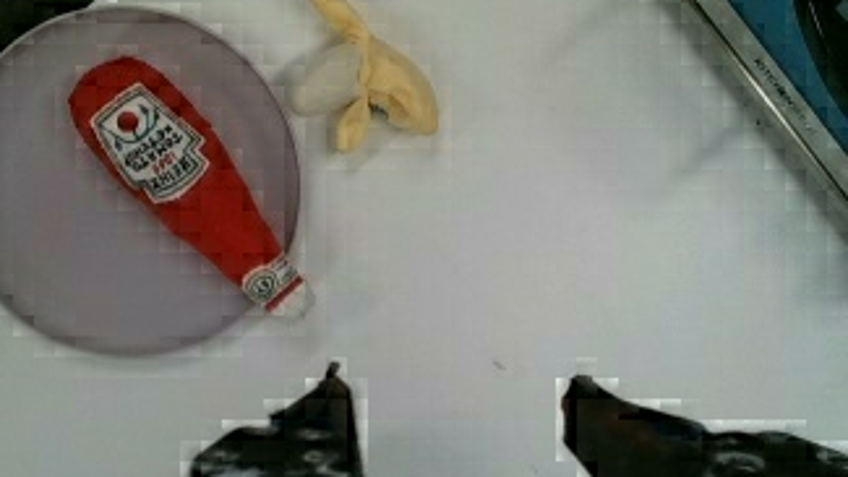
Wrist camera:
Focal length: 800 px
Does a band rising from the image's bottom edge touch the peeled banana before it touches the ketchup?
A: yes B: no

B

To make space for a caption beside the ketchup, away from the peeled banana, should the image be padded on the left or right edge?
A: left B: right

A

To move the view from the peeled banana over to the ketchup, should the frame pan right or left?
A: right B: left

B

Should the operator aim the camera further right or left to push the plate at pixel (x=27, y=285) out of the frame sooner?
A: left B: right

B

Is the plate at pixel (x=27, y=285) more or less of a hazard to an arm working on the left side of the view than to one on the right?
A: less B: more

B

